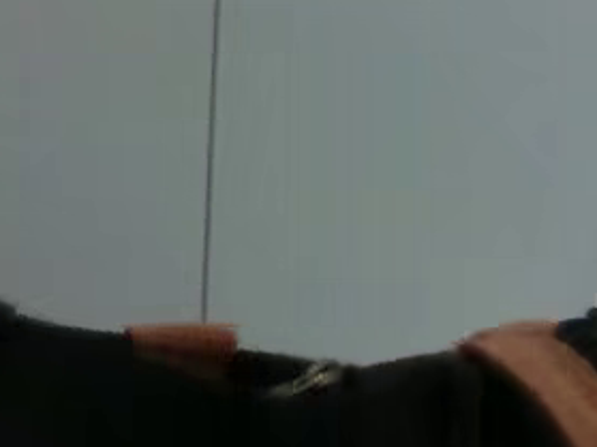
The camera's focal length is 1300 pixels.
Q: Which is the more distant of point x=131, y=170 and point x=420, y=63?
A: point x=420, y=63
Q: Give me the depth of point x=356, y=16. (Unit: m)
A: I'd say 0.651 m.
Q: Find the depth of point x=268, y=249. (Unit: m)
A: It's about 0.607 m away.
Q: what depth is point x=409, y=247 at
(Unit: m)
A: Approximately 0.696 m.
Q: What is the distance between the camera and point x=274, y=80, in m?
A: Maybe 0.607 m.
Q: How far back from the lens is point x=123, y=191, in m?
A: Point x=123, y=191 sits about 0.531 m away.
